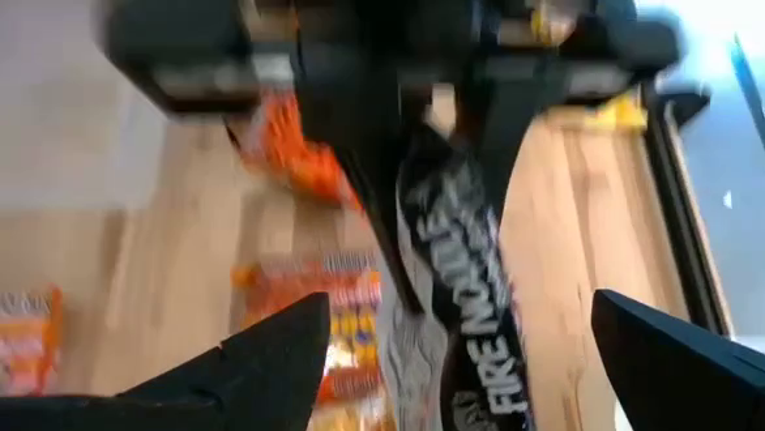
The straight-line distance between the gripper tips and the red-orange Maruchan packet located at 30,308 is 12.9 inches.
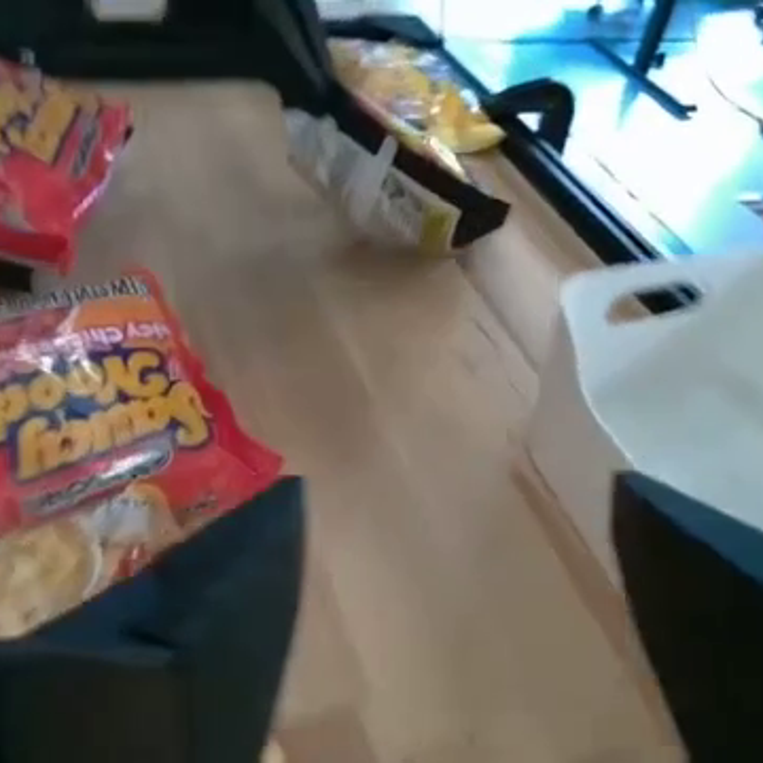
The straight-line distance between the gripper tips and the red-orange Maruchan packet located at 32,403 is 7.8 inches.
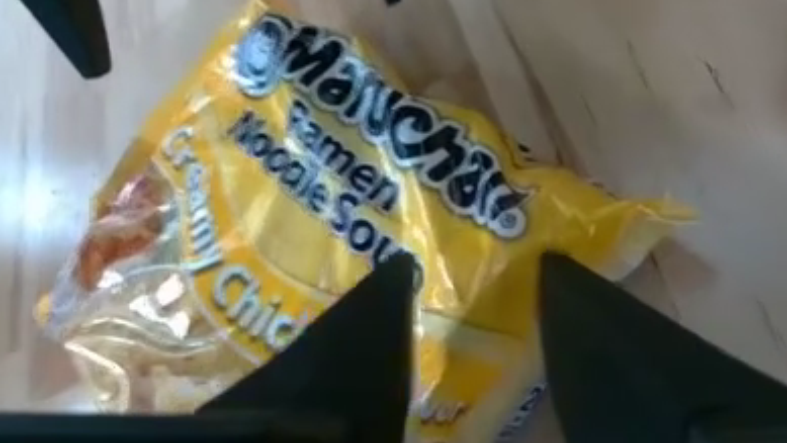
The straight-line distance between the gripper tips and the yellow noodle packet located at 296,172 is 2.1 inches.
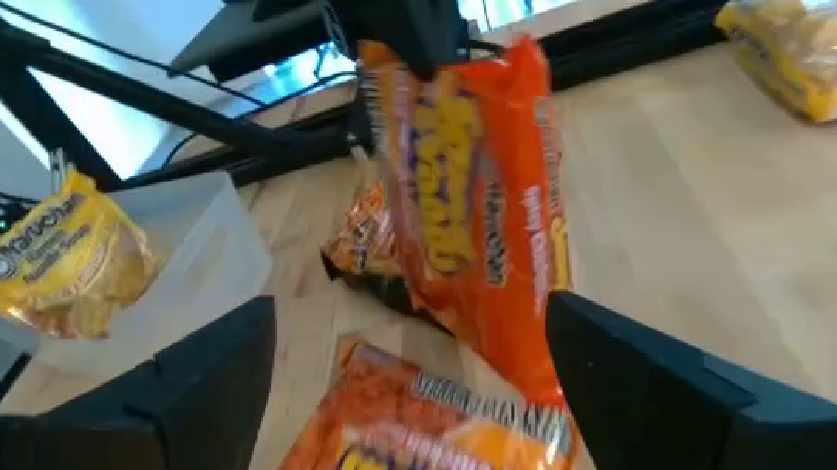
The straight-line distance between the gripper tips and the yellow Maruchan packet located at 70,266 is 14.8 inches.
